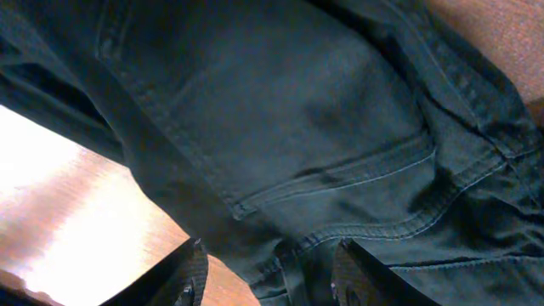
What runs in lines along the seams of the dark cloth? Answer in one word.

Stitching

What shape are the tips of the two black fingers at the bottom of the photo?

The fingertips are rounded.

Tell me the along-axis distance from the gripper's tips to the back pocket located at (314, 127). Answer in centimetres.

Approx. 12.4 cm.

how much left or right till im lined up with the back pocket located at (314, 127)
Answer in centimetres.

3.3 cm to the right, approximately.

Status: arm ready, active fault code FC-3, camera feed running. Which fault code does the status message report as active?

The active fault code is FC-3.

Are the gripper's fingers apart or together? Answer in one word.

Apart

